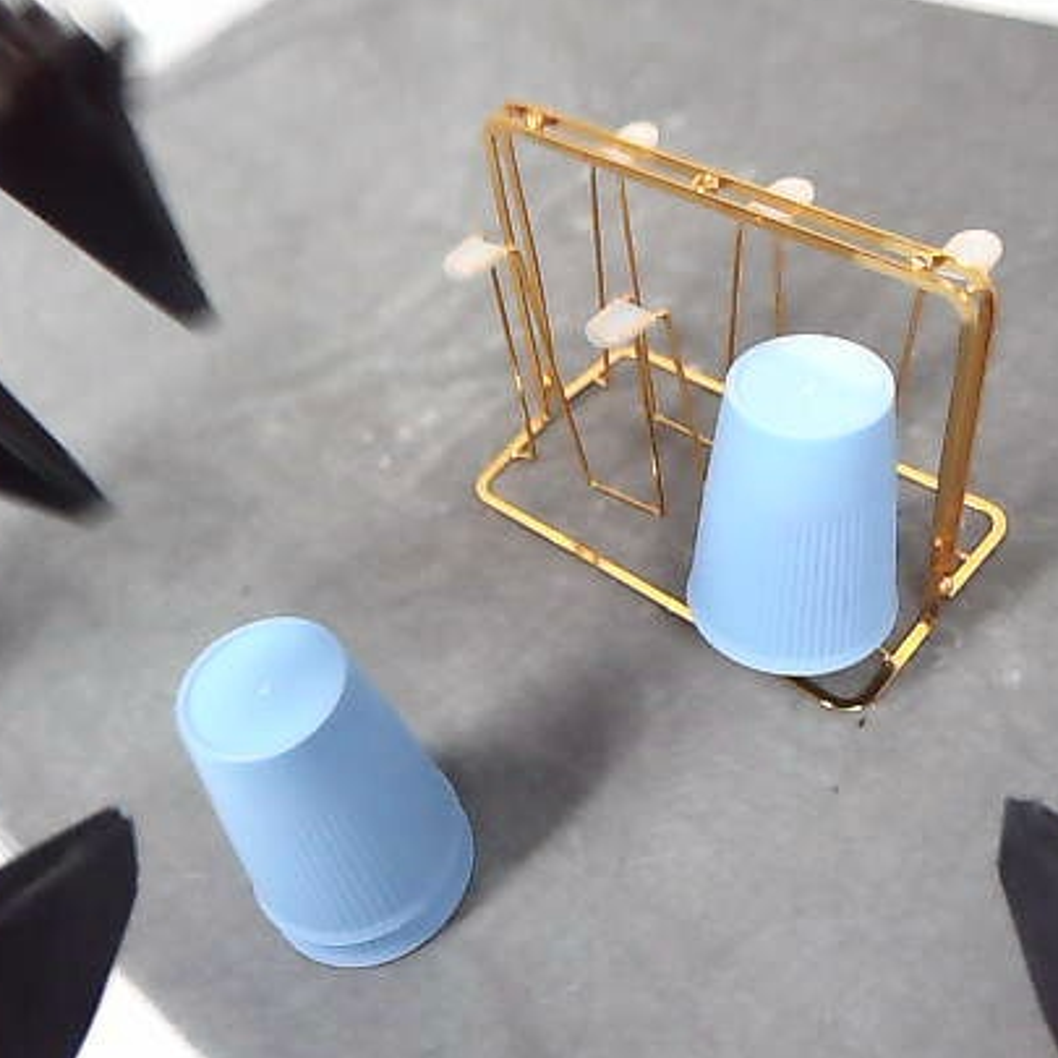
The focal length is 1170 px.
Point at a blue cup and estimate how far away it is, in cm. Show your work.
Location: (346, 826)
Edges: (229, 837), (416, 744)
Size in pixels = √((416 − 229)² + (837 − 744)²) = 209 px
True size ≈ 6.9 cm
Distance from the camera = focal length × true size / size in pixels = 1170 × 6.9 / 209 = 38.6 cm
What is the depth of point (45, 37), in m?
0.277
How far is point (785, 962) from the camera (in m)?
0.421
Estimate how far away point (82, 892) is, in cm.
11.1
